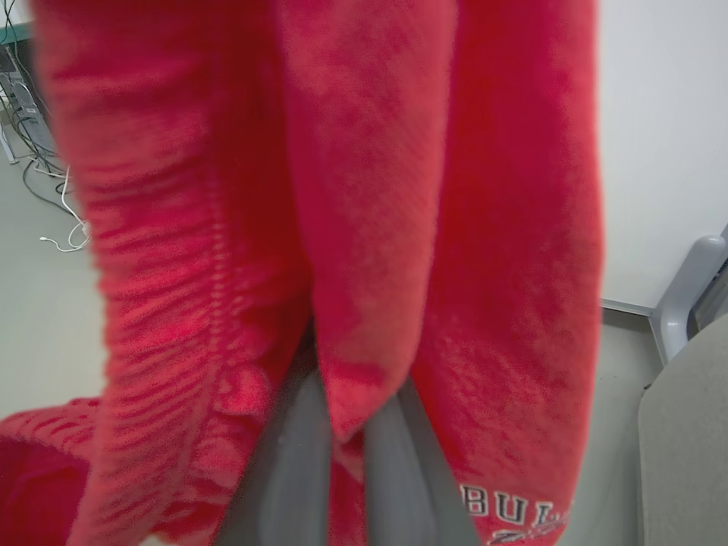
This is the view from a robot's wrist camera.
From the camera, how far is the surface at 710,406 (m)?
0.337
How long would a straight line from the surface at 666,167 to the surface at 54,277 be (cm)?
129.9
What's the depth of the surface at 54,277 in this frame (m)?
0.910
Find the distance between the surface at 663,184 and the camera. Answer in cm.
53.1
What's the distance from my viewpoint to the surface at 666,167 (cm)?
51.7
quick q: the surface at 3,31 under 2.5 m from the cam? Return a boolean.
true
